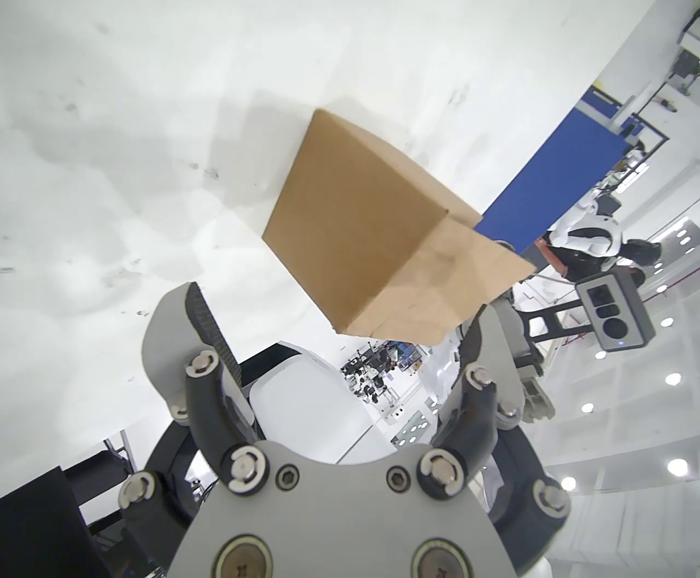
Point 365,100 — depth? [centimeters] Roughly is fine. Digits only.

13

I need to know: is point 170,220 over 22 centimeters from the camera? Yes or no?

No.

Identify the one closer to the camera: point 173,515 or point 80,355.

point 173,515

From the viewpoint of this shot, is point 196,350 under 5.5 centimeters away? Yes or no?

No.

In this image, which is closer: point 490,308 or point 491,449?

point 491,449

